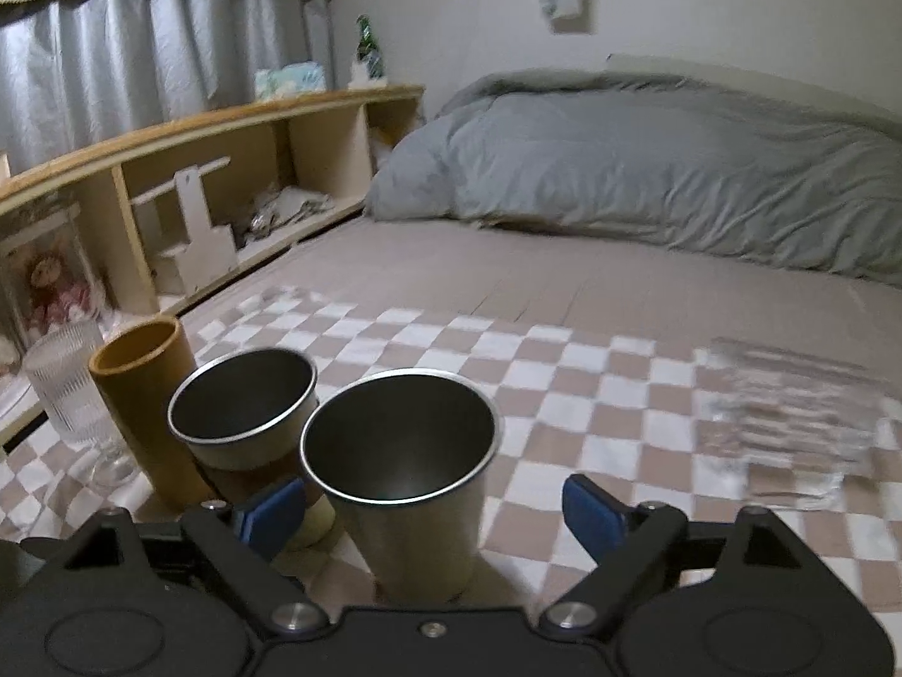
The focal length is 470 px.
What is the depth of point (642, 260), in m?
0.81
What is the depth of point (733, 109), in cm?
85.3
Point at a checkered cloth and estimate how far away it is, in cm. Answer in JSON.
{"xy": [615, 409], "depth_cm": 34.3}
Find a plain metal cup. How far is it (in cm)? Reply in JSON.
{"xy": [243, 409], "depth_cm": 26.5}
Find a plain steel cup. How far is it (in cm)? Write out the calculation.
Position in the image: (401, 449)
Opposite edges: (361, 380), (476, 555)
Size in pixels = √((476 - 361)² + (555 - 380)²) = 209 px
Physical size ≈ 10.0 cm
Depth = focal length · physical size / size in pixels = 470 · 10.0 / 209 = 22.5 cm
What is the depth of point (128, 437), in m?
0.26
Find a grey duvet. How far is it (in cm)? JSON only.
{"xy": [661, 160], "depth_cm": 83.3}
